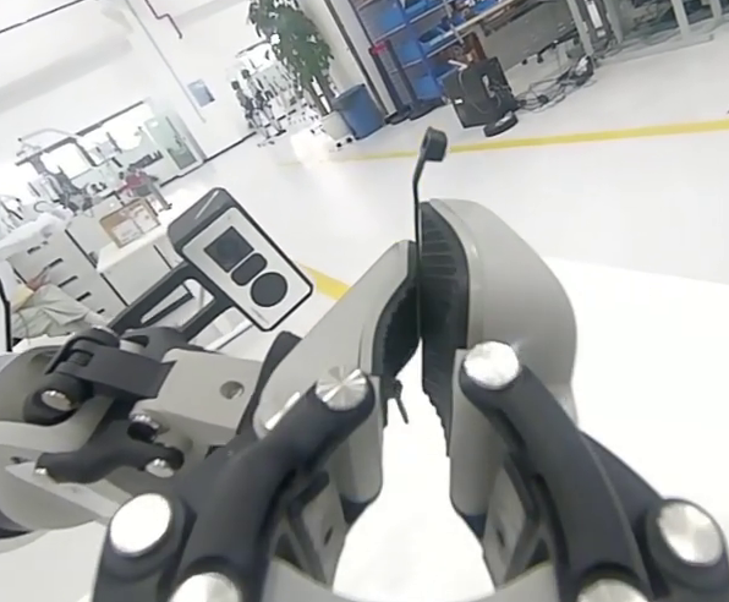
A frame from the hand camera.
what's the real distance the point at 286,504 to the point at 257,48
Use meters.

~6.85 m

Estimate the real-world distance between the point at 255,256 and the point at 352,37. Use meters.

approx 5.24 m

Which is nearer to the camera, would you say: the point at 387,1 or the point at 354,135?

The point at 387,1 is nearer.

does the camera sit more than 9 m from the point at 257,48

no

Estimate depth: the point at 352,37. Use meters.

4.88 m from the camera.

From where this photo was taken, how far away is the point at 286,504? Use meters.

It's roughly 0.08 m from the lens.

